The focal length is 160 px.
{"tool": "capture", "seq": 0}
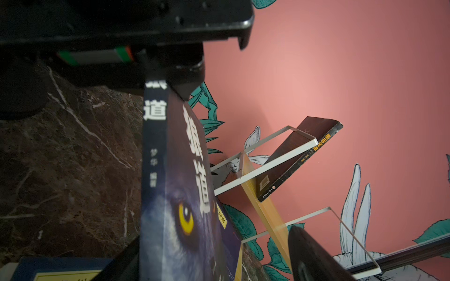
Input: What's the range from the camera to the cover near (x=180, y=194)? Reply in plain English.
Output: It's roughly 88 millimeters from the lens.
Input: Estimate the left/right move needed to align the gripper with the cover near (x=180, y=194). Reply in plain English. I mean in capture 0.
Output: Should be 22 millimeters to the left.
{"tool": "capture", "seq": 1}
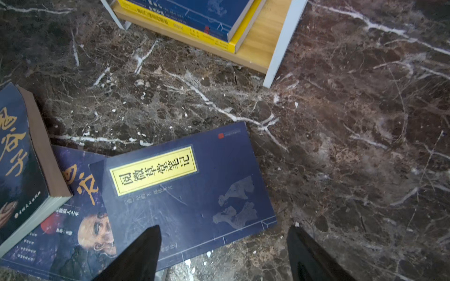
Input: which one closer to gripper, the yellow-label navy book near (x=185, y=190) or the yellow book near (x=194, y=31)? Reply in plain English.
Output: Nearer: the yellow-label navy book
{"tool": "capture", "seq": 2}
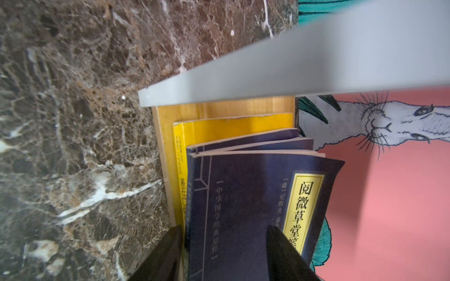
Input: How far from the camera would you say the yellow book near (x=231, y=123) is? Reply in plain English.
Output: Close to 131 millimeters.
